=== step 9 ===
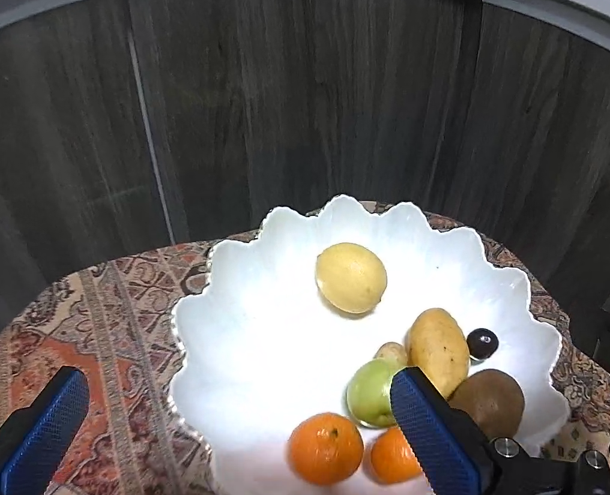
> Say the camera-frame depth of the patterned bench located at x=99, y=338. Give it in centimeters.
28 cm
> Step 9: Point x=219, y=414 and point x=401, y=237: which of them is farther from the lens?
point x=401, y=237
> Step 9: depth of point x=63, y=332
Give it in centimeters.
28 cm
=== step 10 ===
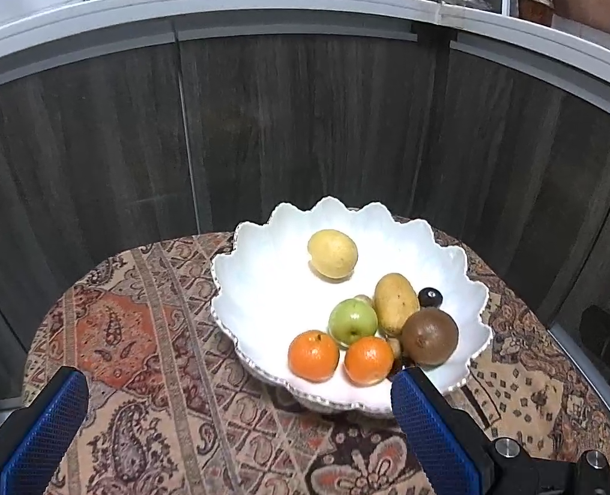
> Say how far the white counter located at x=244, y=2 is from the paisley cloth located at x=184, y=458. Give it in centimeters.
51 cm
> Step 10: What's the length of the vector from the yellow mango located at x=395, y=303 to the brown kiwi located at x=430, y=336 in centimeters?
6 cm
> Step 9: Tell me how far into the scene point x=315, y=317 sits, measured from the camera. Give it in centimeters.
30 cm
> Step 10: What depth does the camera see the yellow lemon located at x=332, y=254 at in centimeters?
41 cm
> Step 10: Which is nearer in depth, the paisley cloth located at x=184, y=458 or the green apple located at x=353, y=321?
the paisley cloth
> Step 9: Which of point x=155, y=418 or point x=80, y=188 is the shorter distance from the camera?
point x=155, y=418
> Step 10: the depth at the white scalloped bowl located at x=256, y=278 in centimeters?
40 cm
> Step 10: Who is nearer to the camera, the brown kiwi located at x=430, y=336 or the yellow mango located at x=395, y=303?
the brown kiwi
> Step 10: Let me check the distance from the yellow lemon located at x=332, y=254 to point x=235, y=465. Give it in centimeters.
24 cm
